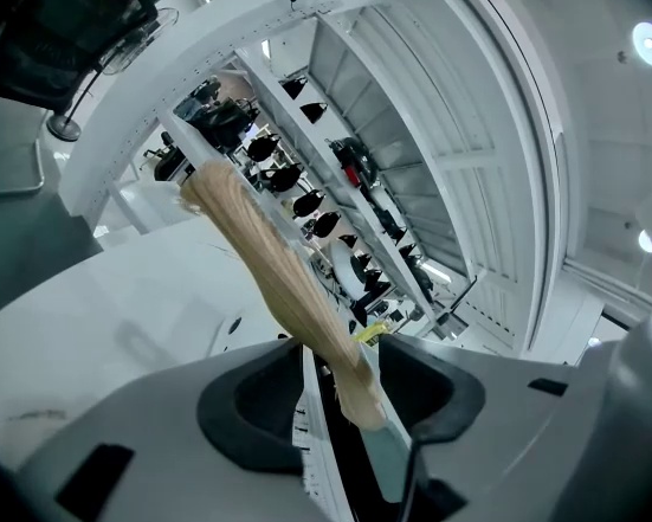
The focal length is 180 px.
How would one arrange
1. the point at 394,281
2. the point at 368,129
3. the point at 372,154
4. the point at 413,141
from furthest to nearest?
1. the point at 394,281
2. the point at 372,154
3. the point at 368,129
4. the point at 413,141

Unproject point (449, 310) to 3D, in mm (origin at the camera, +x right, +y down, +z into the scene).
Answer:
(900, 377, 1126)

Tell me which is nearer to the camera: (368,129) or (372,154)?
(368,129)

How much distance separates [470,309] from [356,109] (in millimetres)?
4937

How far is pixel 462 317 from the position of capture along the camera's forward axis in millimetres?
3724

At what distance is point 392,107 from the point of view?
64.4 centimetres

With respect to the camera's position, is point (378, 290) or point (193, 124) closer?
point (193, 124)

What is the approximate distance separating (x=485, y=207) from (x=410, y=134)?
1.82 metres

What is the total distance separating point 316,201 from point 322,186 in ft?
0.42

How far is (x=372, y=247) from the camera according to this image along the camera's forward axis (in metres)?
1.46

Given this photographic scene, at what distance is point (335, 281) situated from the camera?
0.97m

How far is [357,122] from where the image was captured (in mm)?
1025

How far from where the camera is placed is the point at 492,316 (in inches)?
117.48

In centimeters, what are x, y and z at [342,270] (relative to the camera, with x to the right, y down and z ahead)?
(8.9, 5.2, 96.0)

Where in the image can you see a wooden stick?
[279, 274]

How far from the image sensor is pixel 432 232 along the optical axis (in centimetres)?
125.4

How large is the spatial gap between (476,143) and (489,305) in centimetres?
339.3

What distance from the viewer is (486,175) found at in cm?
136.2
